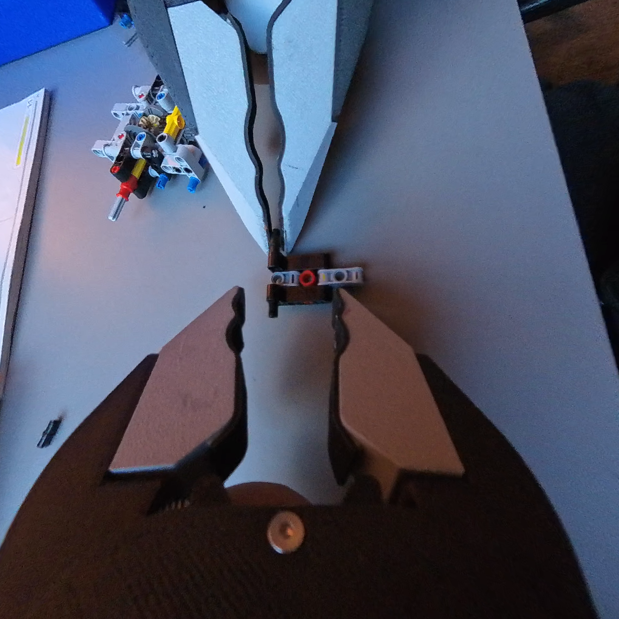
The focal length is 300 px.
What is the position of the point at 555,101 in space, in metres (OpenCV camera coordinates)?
(0.202, -0.172, 0.274)

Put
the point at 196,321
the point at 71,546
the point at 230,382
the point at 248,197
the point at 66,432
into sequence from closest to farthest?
the point at 71,546
the point at 230,382
the point at 196,321
the point at 248,197
the point at 66,432

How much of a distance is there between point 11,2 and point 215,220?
29.2 cm

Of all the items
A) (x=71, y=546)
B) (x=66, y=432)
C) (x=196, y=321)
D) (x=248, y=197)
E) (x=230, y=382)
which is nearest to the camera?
(x=71, y=546)

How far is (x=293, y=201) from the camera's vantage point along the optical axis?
14.5 cm

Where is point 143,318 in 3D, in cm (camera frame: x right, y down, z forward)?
(-10.2, 0.5, 18.0)

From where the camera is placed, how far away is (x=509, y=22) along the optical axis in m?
0.178

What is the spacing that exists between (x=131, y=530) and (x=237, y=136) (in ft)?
0.461

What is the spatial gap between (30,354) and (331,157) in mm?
232

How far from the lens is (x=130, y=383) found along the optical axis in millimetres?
79

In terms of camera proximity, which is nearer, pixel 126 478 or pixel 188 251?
pixel 126 478

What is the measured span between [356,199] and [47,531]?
171 mm

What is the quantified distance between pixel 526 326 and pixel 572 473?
57 mm

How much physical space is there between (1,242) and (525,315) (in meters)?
0.344

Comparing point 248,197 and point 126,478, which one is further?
point 248,197

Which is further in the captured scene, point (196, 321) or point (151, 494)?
point (196, 321)

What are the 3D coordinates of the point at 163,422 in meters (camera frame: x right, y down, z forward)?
(-0.035, 0.027, 0.069)

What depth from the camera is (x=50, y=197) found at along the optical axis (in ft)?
0.757

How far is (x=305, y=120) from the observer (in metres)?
0.131

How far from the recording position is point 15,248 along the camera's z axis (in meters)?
0.213

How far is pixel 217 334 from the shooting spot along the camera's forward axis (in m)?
0.100

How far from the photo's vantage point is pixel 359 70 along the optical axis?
193 mm

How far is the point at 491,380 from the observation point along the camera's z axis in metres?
0.132
